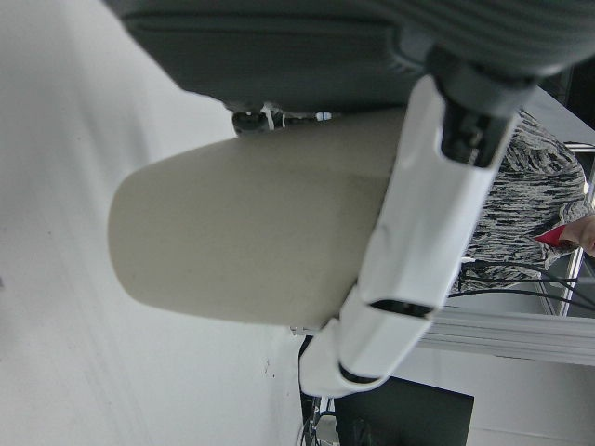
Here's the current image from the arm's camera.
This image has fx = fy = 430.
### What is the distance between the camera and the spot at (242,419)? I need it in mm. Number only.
521

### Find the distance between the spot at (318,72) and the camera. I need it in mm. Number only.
87

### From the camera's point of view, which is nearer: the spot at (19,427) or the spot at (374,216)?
spot at (374,216)

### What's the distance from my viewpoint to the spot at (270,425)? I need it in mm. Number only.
629

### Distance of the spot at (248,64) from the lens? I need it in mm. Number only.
87

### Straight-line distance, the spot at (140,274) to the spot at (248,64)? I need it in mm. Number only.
79

